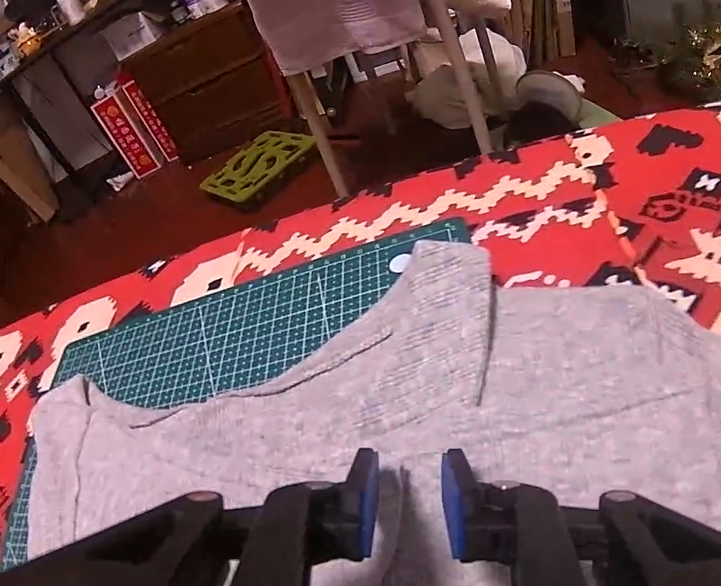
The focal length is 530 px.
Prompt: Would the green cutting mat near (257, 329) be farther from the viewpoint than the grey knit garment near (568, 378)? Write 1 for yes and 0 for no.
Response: 1

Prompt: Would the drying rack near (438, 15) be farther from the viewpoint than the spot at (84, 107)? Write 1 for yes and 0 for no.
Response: 0

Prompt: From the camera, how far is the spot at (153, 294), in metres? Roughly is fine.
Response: 0.36 m

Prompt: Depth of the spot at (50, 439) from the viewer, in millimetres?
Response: 258 mm

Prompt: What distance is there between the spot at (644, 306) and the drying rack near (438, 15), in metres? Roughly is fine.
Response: 0.80 m

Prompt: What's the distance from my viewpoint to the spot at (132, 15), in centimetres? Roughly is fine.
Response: 152 cm

